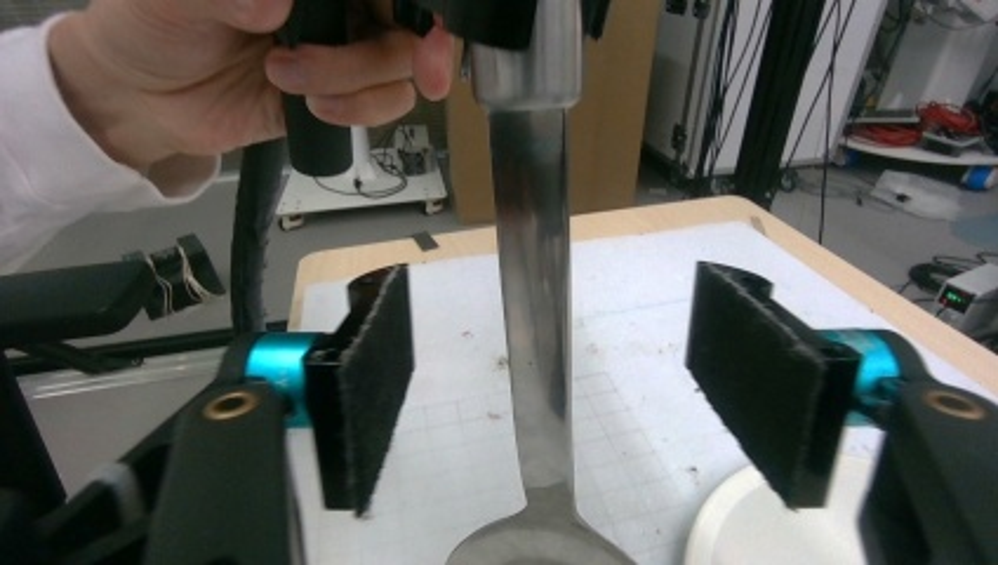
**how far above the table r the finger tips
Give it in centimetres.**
20.9

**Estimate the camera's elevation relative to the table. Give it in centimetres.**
27.3

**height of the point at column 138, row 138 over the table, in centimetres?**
22.2

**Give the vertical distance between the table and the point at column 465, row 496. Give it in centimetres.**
0.0

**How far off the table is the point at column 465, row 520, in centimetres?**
0.0

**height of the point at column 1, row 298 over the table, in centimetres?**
7.5

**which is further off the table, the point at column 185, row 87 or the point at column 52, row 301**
point at column 185, row 87

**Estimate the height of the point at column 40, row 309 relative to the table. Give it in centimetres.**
7.2

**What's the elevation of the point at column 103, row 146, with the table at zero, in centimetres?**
21.9

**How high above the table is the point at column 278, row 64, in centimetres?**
25.0

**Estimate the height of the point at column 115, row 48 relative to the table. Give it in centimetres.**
25.7

